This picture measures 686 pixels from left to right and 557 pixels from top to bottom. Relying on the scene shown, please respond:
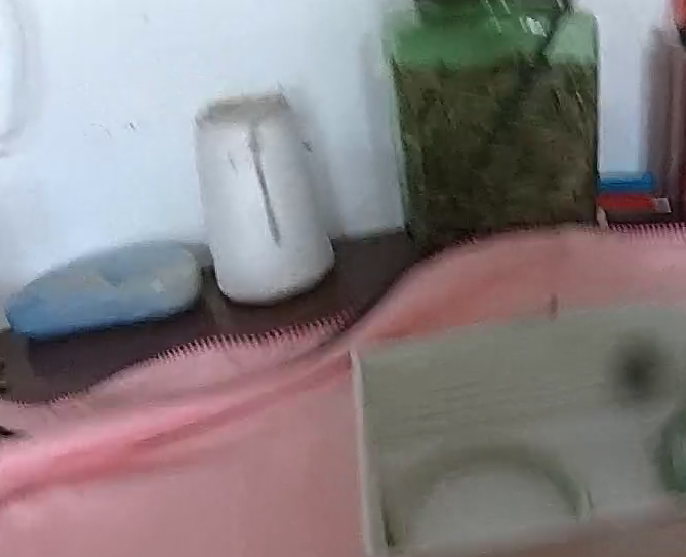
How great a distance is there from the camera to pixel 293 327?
1.151 feet

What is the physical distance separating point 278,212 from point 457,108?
0.115 metres

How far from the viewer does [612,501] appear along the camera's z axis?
0.194m

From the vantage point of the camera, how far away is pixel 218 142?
13.55 inches

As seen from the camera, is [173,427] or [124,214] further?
[124,214]

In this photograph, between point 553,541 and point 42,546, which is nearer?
point 553,541

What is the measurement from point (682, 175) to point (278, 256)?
0.890 ft

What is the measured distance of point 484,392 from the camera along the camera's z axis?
0.230m

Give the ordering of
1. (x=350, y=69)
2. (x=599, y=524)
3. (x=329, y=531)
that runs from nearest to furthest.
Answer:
(x=599, y=524), (x=329, y=531), (x=350, y=69)

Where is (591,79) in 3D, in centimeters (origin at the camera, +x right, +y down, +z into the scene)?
(13.0, -11.7, 32.2)

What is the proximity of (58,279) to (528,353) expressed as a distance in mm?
336

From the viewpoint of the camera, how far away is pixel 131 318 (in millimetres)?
395

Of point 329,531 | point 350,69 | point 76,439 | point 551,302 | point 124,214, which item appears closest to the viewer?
point 329,531

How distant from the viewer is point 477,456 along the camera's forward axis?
224 millimetres

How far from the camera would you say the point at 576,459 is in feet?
0.702

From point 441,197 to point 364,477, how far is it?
8.81 inches

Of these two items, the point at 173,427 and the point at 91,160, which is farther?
the point at 91,160

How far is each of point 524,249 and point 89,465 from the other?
9.40 inches

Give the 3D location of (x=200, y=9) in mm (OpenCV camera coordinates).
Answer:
(-96, -173, 371)

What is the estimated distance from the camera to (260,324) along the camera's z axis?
36.0 cm

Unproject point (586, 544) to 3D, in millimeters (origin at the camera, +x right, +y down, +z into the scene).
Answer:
(61, 66, 140)

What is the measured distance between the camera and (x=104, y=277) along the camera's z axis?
41.0 centimetres

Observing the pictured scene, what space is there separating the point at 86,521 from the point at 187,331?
15.1 centimetres
